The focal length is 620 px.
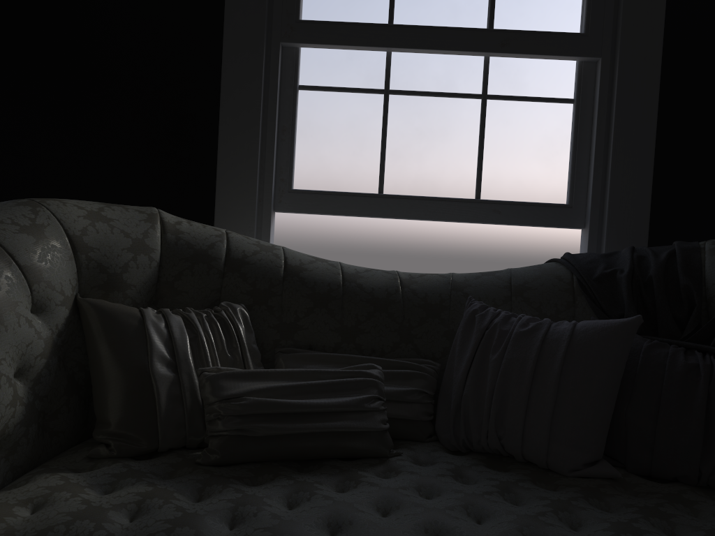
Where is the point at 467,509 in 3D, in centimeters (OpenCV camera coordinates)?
(25, 52, 140)

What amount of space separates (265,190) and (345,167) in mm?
366

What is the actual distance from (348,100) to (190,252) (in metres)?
1.09

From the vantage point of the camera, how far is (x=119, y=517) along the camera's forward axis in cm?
129

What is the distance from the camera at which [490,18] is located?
2638 mm

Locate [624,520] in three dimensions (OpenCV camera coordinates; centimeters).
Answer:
(59, 53, 137)

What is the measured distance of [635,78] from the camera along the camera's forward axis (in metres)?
2.58

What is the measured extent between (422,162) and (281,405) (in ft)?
4.90

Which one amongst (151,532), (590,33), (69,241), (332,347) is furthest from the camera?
(590,33)

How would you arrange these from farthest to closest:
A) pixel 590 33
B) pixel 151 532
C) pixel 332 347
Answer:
pixel 590 33 > pixel 332 347 > pixel 151 532

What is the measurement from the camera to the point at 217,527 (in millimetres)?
1267

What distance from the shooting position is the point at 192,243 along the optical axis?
2095mm

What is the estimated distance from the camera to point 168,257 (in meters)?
2.04

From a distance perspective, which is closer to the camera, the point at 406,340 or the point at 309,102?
the point at 406,340

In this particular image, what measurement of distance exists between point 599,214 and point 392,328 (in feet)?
3.83

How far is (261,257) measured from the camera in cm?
216

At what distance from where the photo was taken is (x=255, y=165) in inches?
104

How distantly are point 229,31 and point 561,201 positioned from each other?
5.26 feet

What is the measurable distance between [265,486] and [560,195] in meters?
1.88

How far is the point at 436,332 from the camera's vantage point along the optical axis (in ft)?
6.84

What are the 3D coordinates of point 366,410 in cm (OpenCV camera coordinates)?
(2, 36, 170)

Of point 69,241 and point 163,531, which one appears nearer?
point 163,531

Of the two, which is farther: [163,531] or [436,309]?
[436,309]
